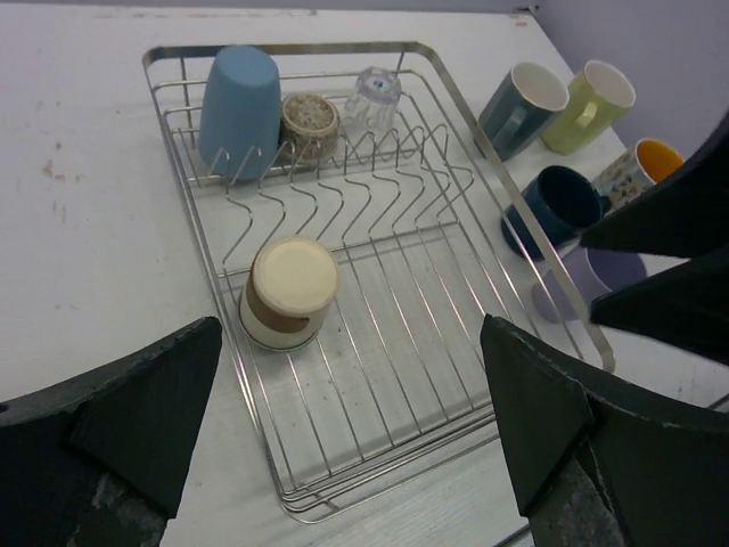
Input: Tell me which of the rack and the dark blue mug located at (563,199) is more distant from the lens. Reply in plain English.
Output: My answer is the dark blue mug.
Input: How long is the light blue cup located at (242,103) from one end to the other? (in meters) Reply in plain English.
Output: Around 0.115 m, longest side.
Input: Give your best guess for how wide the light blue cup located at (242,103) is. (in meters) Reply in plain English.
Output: Maybe 0.068 m.
